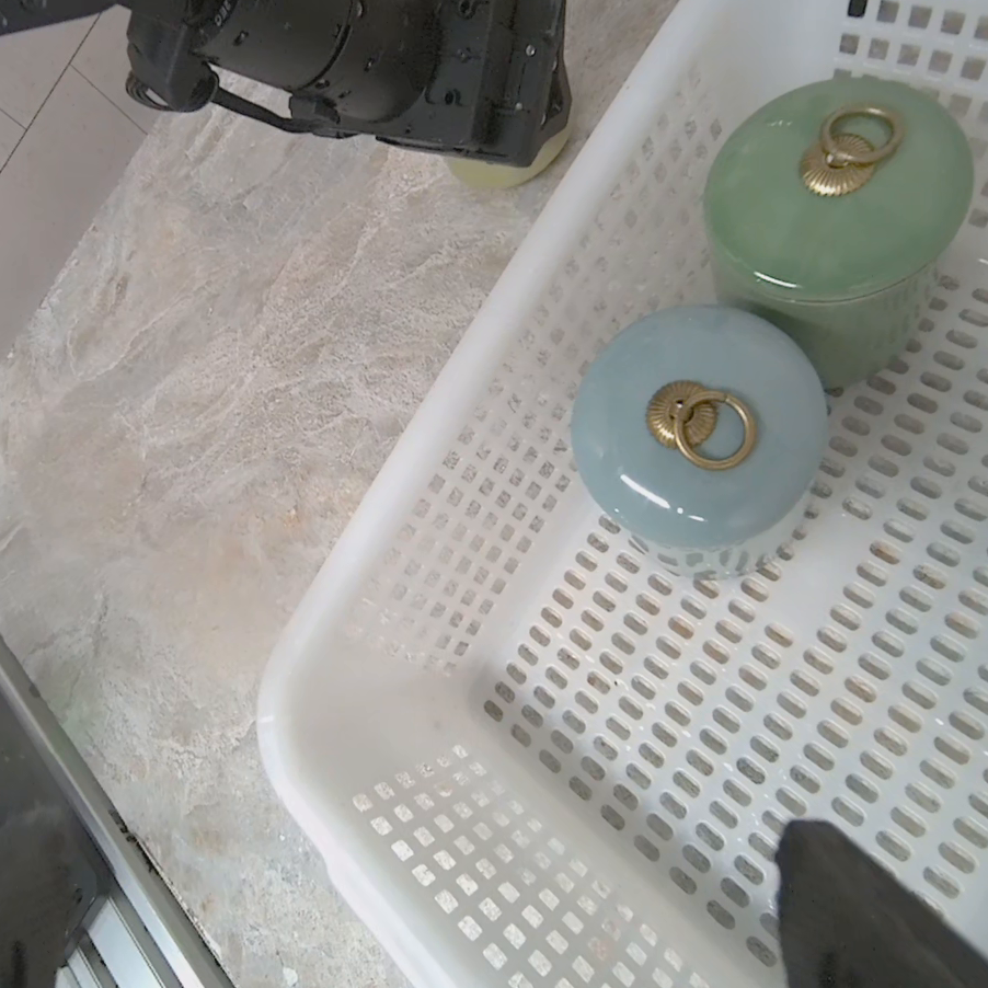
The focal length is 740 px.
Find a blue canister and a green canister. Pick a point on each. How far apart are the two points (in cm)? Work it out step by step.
Blue canister: pixel (702, 413), depth ≈ 24.1 cm
Green canister: pixel (840, 181), depth ≈ 24.1 cm
Offset across the image ≈ 8.4 cm
Depth offset = 24.1 − 24.1 = 0.0 cm
Total distance = √(offset across the image² + depth offset²) = √(8.4² + 0.0²) = 8.4 cm
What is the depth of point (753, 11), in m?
0.275
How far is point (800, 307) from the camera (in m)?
0.252
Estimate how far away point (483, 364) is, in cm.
29.0
